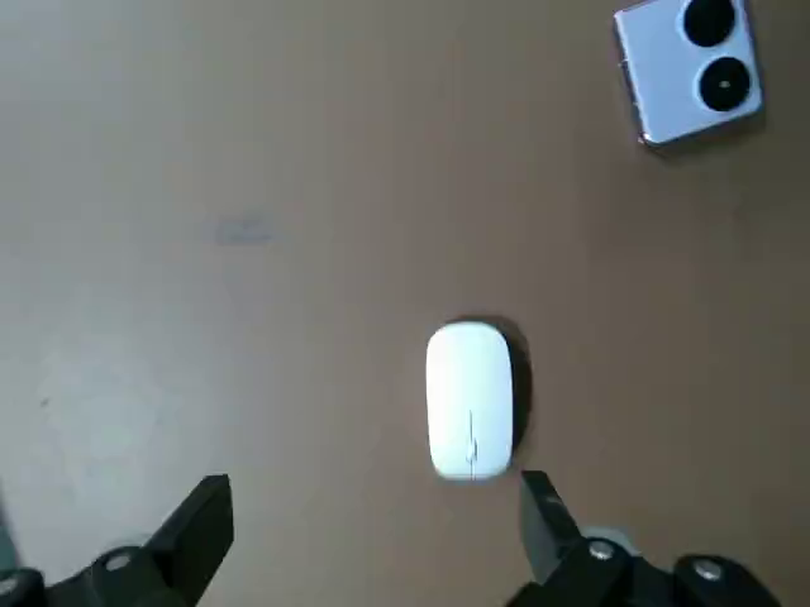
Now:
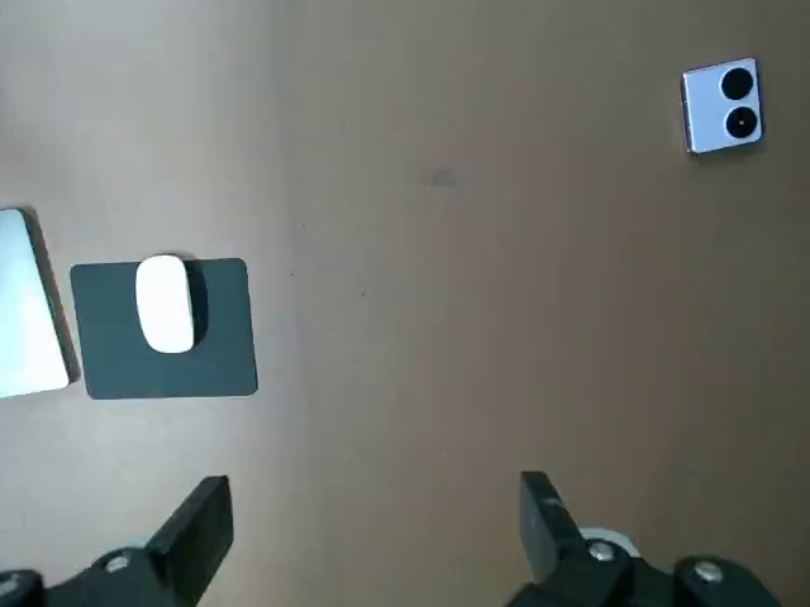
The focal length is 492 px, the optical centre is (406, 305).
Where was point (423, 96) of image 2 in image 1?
[197, 104]
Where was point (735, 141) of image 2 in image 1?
[718, 116]
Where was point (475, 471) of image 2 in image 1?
out of view
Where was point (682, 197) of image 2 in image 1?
[642, 218]
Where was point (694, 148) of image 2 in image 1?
[649, 136]
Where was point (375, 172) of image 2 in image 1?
[142, 233]
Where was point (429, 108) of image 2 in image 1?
[210, 121]
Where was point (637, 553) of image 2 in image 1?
on the gripper
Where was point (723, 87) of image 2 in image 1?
[686, 27]
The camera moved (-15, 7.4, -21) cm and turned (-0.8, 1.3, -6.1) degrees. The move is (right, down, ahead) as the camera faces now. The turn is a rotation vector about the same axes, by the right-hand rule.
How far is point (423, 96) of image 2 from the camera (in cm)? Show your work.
In image 1: (197, 104)
Lens distortion: small
Without the rotation = (197, 104) rotated by (0.8, -1.3, 6.1) degrees = (206, 72)
Disparity in x = 206 - 423 = -217 px
Pixels from centre = 206 - 406 = -200 px
Depth = (focal length * move right - pixels from centre * move ahead) / disparity = (492 * (-15) - (-200) * (-21)) / (-217) = (-7380 - 4200) / (-217) = -11580 / (-217) = 53.4 cm
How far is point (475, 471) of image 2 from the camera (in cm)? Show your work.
In image 1: out of view, so can't triangulate
Depth ≈ 59.6 cm
